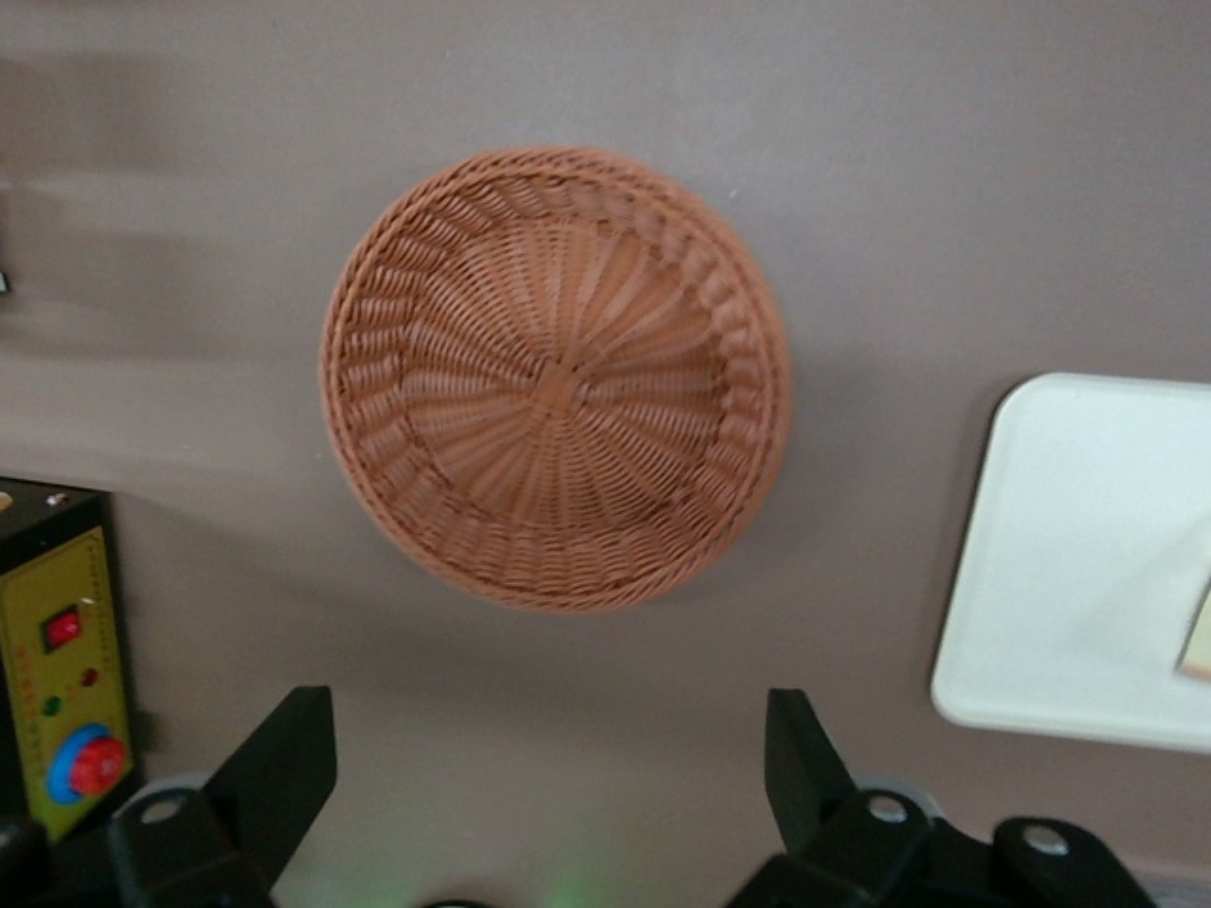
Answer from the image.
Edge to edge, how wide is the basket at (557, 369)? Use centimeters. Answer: It's about 29.0 cm across.
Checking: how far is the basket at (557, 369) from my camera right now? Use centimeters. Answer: I'd say 48.6 cm.
